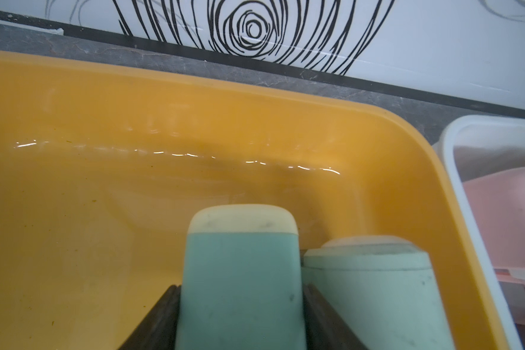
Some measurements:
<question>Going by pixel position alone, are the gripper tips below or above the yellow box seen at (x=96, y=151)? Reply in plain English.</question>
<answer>The gripper tips appear below the yellow box seen at (x=96, y=151) in the shot.</answer>
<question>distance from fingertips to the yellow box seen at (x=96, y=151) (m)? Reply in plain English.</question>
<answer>Something like 0.17 m.</answer>
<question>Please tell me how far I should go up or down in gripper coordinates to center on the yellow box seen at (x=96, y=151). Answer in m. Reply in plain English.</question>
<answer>It's 0.03 m up.</answer>
